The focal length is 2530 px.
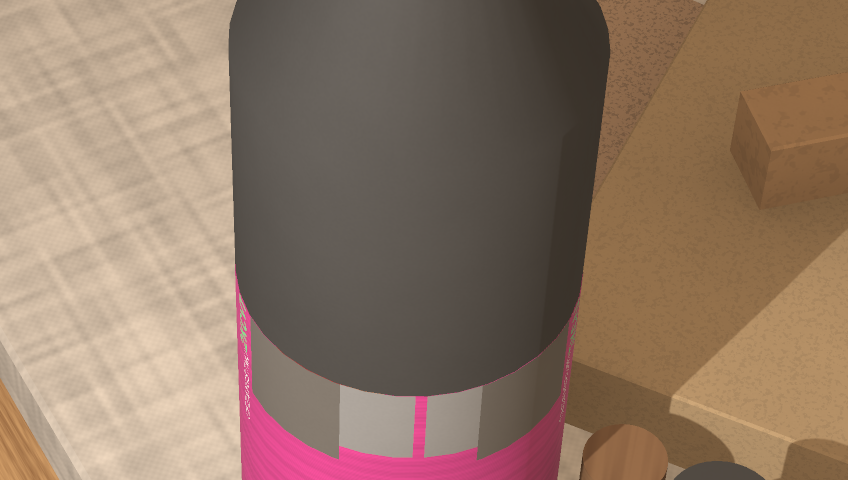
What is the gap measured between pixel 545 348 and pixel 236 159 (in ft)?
0.300

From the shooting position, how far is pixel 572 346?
64.7 cm

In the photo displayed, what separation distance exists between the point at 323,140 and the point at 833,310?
9.27 inches

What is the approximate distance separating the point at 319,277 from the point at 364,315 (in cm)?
1.4

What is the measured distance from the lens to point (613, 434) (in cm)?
69.4

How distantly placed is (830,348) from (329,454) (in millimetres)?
170

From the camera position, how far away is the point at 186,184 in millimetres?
865

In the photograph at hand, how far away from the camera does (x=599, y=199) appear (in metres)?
0.764

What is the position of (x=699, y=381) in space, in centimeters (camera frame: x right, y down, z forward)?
(7.8, 4.0, 71.8)

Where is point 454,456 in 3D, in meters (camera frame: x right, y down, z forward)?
(0.008, 0.054, 0.631)

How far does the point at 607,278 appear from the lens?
29.25 inches

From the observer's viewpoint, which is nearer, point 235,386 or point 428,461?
point 428,461

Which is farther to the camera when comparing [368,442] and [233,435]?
[233,435]

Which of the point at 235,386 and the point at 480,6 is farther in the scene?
the point at 235,386

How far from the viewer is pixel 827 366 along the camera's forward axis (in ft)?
2.375

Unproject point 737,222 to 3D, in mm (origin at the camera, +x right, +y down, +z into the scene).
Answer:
(94, -5, 760)

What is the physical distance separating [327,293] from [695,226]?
0.199 metres

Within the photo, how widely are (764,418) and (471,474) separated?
0.110m

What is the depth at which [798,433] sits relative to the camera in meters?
0.707

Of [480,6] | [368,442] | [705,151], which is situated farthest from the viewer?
[705,151]

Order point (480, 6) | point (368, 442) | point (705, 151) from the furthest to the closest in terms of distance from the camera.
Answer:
point (705, 151) > point (368, 442) > point (480, 6)

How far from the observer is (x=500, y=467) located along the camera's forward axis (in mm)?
644

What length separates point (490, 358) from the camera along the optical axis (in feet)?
1.990
